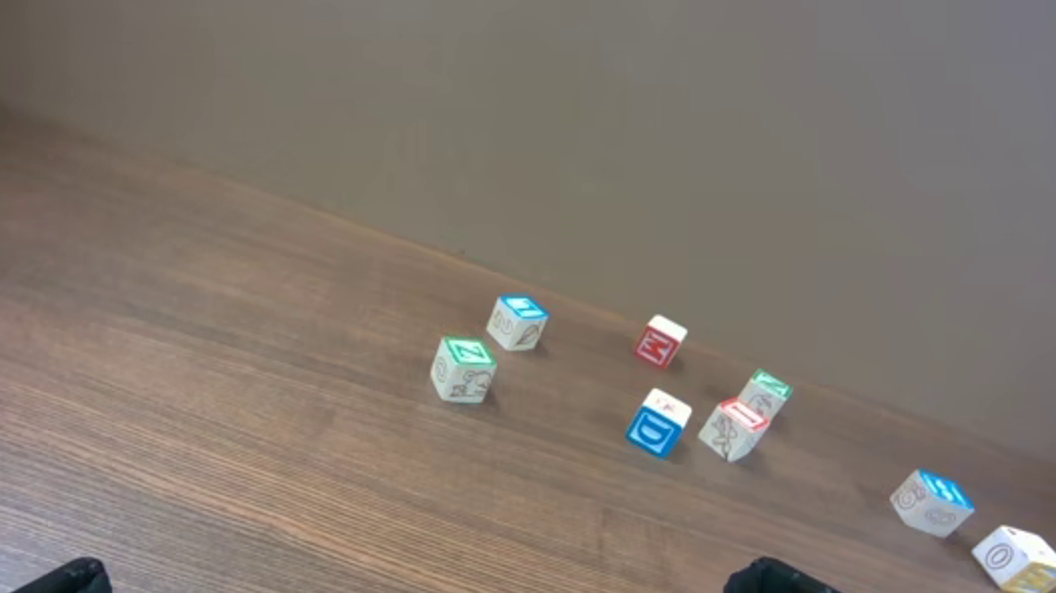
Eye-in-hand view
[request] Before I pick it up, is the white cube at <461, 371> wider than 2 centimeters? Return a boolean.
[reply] true
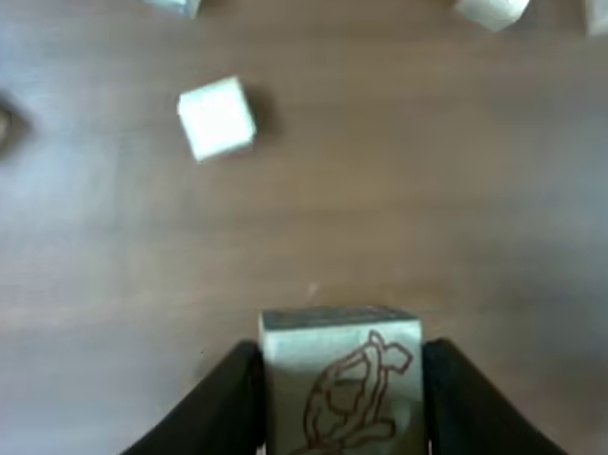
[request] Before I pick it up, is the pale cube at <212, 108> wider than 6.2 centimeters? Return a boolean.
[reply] false
